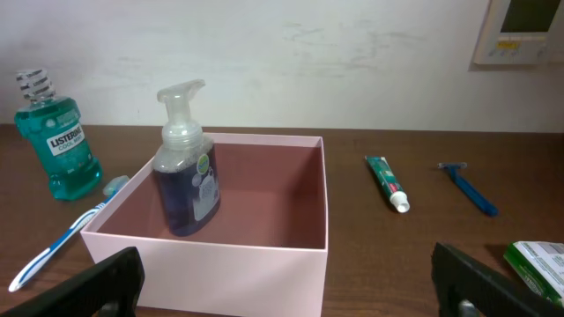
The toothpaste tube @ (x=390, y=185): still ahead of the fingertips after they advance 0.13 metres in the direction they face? yes
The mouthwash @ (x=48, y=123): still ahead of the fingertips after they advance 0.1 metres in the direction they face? yes
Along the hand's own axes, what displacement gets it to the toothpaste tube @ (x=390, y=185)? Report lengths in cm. 15.4 to the right, 13.0 down and 27.7 forward
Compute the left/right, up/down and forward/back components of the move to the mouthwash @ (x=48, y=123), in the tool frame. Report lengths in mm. 296 to the left, 39 down and 271 forward
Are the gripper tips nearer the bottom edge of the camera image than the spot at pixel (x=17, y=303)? no
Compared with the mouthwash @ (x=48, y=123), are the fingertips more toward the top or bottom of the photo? bottom
